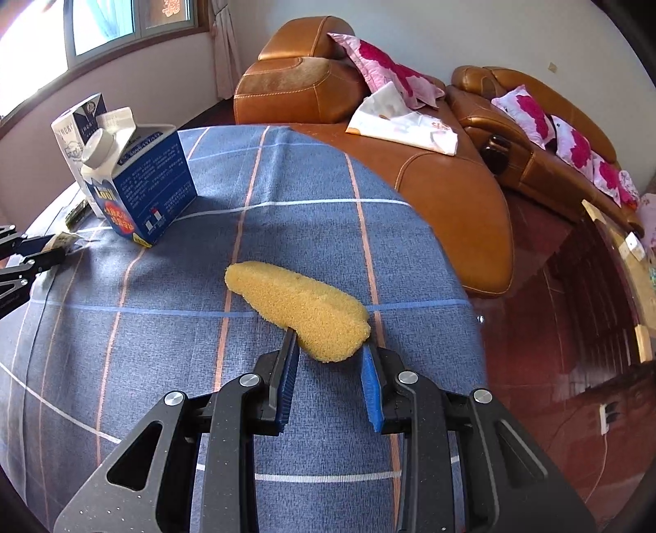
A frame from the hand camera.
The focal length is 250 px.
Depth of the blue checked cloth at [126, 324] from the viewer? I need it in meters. Around 0.133 meters.
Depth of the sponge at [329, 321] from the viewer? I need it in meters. Around 0.107 meters.
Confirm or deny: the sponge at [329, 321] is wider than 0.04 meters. No.
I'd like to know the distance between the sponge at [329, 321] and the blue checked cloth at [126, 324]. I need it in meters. Around 0.143 meters.
